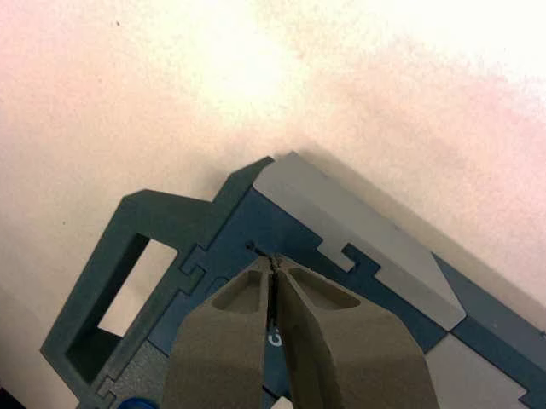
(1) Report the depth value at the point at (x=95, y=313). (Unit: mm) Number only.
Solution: 197
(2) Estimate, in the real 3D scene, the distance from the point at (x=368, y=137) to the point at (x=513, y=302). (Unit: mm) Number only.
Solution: 134
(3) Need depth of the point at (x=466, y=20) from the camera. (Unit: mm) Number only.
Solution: 201
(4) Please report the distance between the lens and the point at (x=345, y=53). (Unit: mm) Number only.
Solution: 216
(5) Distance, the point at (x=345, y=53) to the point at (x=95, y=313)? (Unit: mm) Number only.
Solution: 208
